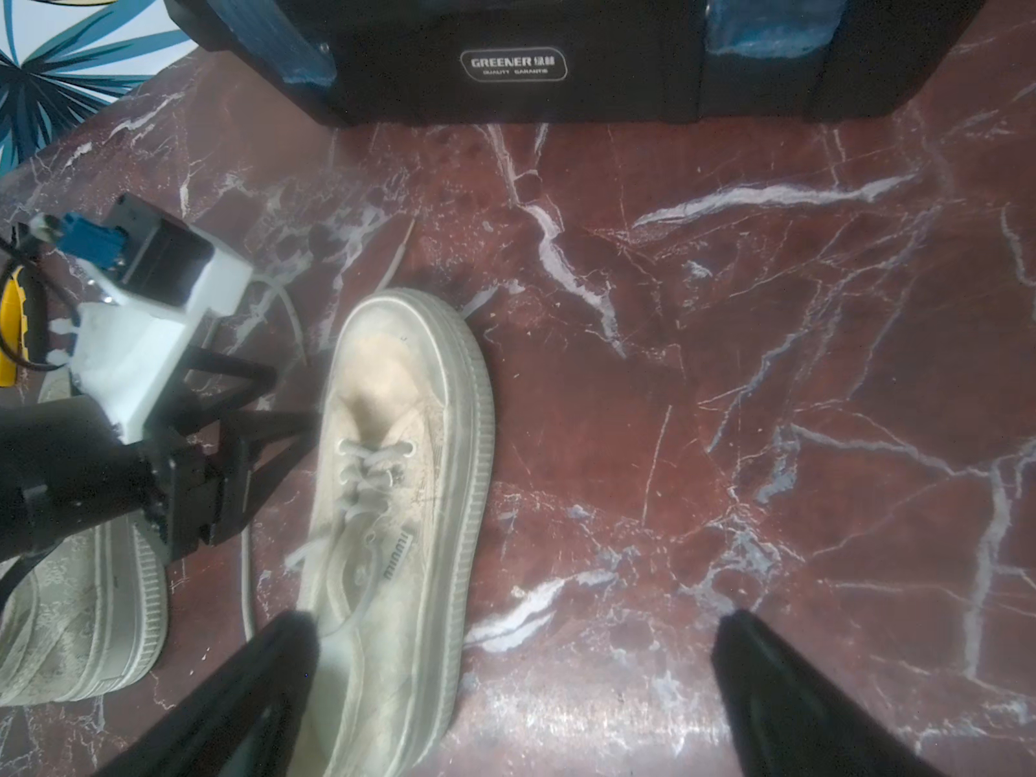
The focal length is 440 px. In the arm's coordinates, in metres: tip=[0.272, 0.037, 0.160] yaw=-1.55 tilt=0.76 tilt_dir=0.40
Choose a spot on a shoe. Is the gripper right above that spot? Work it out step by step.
Shoe: pixel (403, 467)
Where the gripper would land: (609, 549)
Gap right in the image ~ -0.100 m
Gap up in the image ~ 0.039 m
Image right, in the arm's axes = (cos(yaw), sin(yaw)) = (cos(-1.55), sin(-1.55)) = (0.021, -1.000)
Image up, in the arm's axes = (-sin(yaw), cos(yaw)) = (1.000, 0.021)
Move = gap right * image right + gap up * image up = -0.100 * (0.021, -1.000) + 0.039 * (1.000, 0.021) = (0.037, 0.101) m
Target = tip + move = (0.272, 0.037) + (0.037, 0.101) = (0.309, 0.138) m
Length of the move = sqrt(0.037**2 + 0.101**2) = 0.108 m
Lined up (within 0.02 m)? 0.108 >= 0.02, so no
